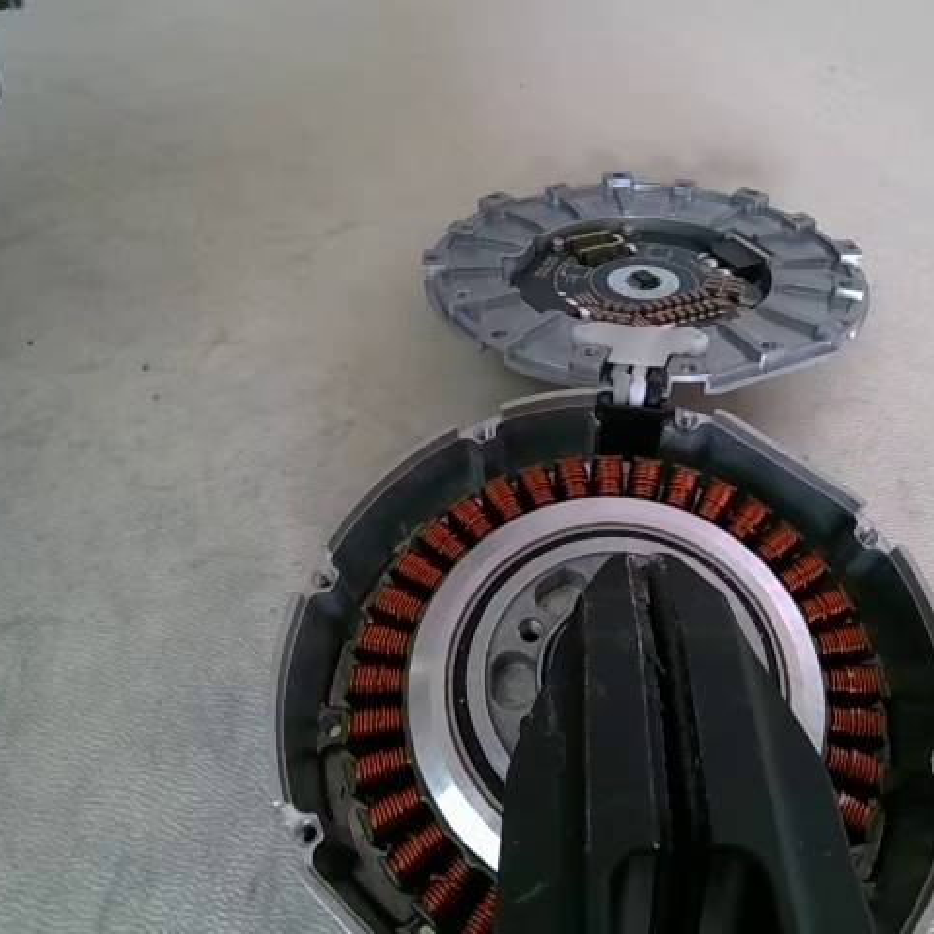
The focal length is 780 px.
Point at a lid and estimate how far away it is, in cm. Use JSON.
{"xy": [625, 283], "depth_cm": 16.4}
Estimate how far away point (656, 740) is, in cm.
6.4
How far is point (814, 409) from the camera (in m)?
0.16
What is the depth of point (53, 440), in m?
0.15
